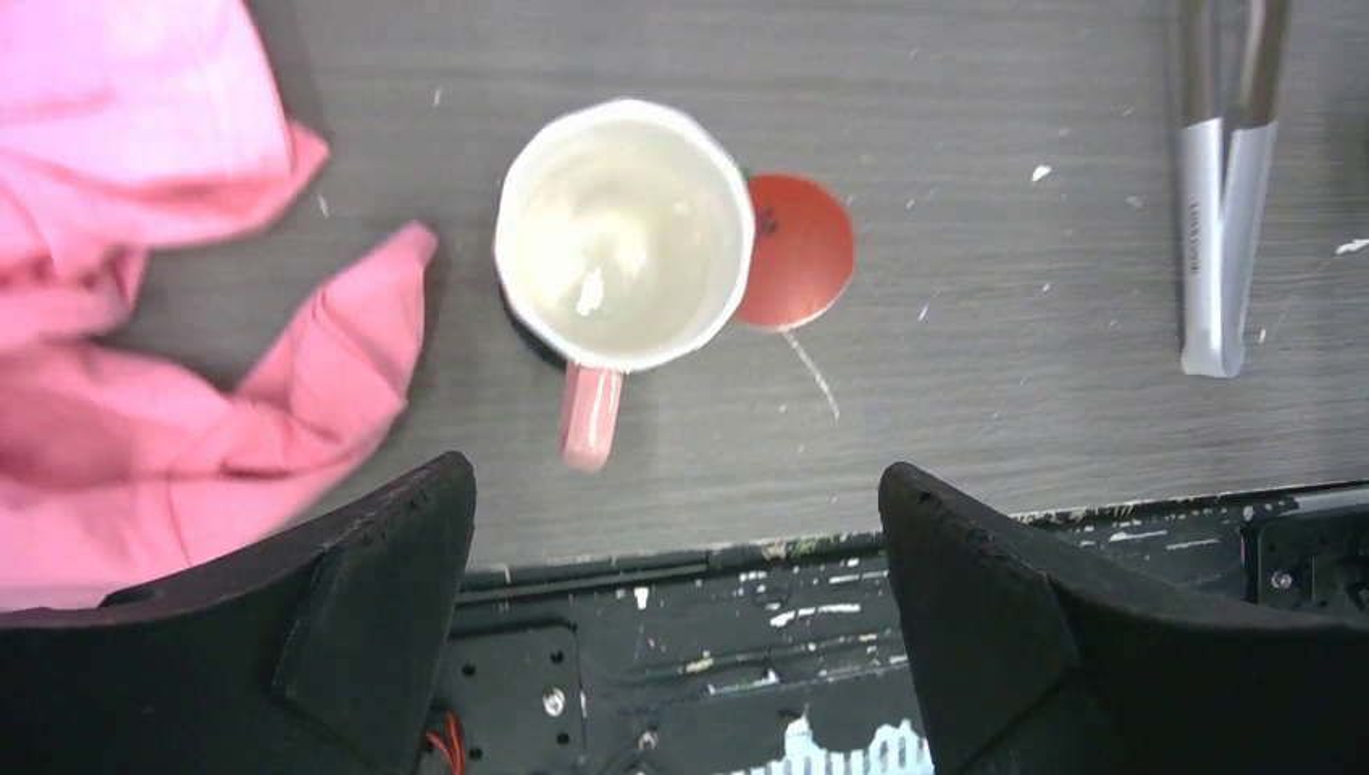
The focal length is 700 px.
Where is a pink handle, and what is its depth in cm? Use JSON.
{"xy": [591, 383], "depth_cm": 22.8}
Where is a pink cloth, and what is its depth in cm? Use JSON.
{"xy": [159, 469], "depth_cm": 27.1}
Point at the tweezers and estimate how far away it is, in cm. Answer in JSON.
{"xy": [1224, 197], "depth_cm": 38.0}
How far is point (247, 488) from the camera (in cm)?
27.1
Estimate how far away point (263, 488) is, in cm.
27.2
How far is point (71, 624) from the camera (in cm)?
5.4
